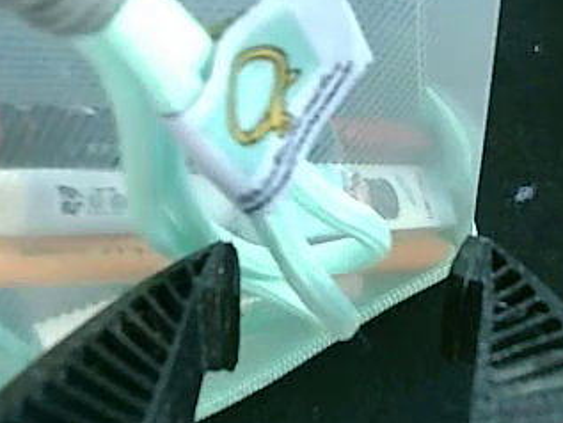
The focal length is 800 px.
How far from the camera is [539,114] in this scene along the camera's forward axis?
0.258m

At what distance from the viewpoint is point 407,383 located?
23.9 centimetres

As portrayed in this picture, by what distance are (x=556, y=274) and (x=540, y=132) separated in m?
0.047

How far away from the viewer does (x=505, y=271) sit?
4.81 inches

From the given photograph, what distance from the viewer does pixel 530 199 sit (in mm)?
249

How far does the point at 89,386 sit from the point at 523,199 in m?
0.180

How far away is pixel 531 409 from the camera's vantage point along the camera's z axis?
9.5cm

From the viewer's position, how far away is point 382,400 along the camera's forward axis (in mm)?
239

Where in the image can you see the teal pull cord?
(299, 274)

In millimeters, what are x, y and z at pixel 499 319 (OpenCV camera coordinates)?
(29, 14, 112)

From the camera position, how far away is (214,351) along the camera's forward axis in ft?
0.424

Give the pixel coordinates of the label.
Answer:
(279, 84)

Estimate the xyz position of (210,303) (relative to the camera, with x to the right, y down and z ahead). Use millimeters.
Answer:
(-11, 14, 126)

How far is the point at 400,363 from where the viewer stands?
0.241m
